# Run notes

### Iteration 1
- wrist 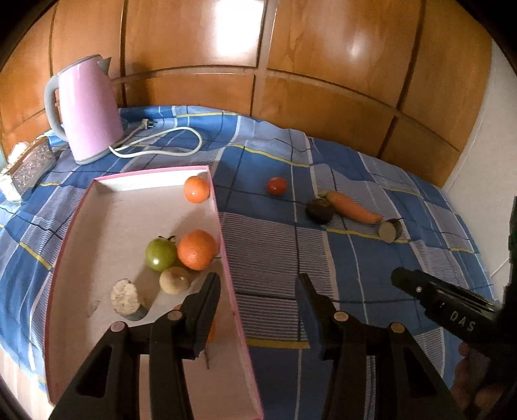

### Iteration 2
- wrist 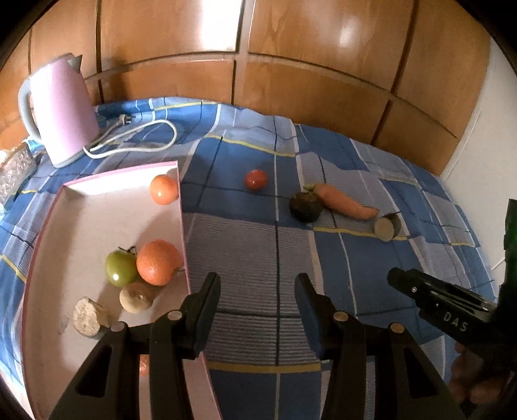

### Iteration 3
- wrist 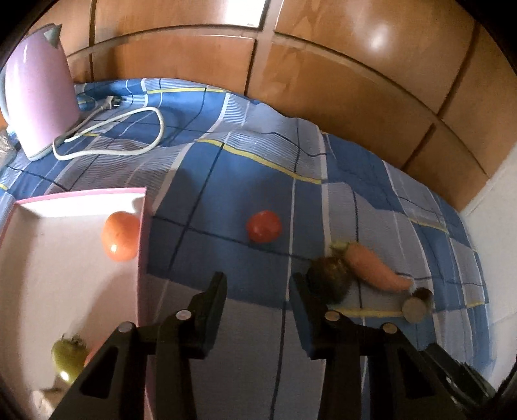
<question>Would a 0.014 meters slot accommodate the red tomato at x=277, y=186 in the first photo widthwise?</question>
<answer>no</answer>
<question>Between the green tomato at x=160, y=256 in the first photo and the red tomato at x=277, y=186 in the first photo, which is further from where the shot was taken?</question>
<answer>Comparing the red tomato at x=277, y=186 in the first photo with the green tomato at x=160, y=256 in the first photo, the object at greater depth is the red tomato.</answer>
